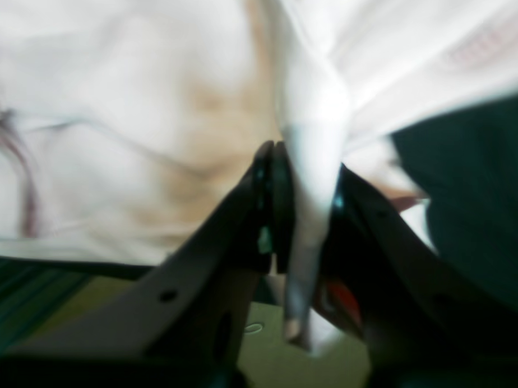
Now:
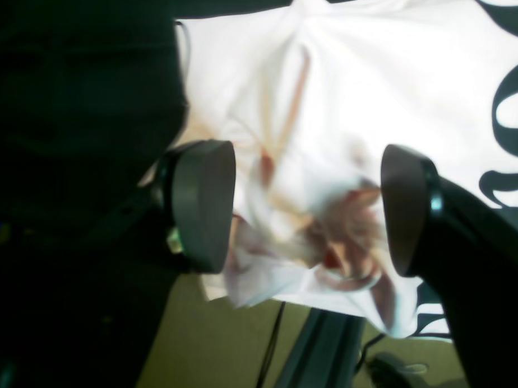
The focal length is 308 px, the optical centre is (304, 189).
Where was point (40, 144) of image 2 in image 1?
out of view
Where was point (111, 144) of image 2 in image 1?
out of view
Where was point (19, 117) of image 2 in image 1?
out of view
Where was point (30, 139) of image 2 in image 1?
out of view
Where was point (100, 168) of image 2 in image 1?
out of view
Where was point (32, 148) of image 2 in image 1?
out of view
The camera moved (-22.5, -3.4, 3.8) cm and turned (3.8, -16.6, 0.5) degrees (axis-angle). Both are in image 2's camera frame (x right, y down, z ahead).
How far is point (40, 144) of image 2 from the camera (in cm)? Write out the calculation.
In image 1: out of view, so can't triangulate
Depth by eye ≈ 29.1 cm
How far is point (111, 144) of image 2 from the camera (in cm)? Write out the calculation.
In image 1: out of view, so can't triangulate
Depth by eye ≈ 26.5 cm
